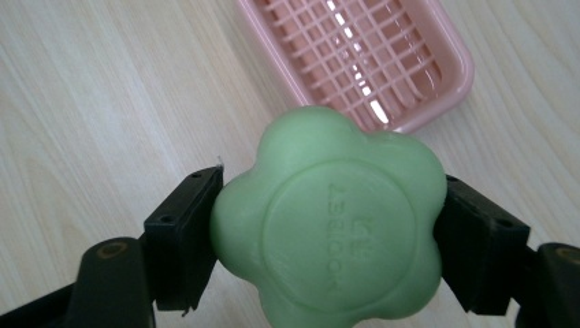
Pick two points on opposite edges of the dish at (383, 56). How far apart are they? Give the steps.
Real size ≈ 9.4 cm
Edge pixels: (277, 66), (472, 66)
Size in pixels = 472 − 277 = 195 px
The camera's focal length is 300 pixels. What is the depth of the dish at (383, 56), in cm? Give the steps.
Distance from the camera = focal length × real size ÷ size in pixels = 300 × 9.4 ÷ 195 = 14.5 cm
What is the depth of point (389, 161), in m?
0.07
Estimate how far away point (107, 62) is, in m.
0.18
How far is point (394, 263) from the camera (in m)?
0.07
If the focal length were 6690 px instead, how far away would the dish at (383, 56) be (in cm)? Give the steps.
Distance from the camera = focal length × real size ÷ size in pixels = 6690 × 9.4 ÷ 195 = 322.5 cm
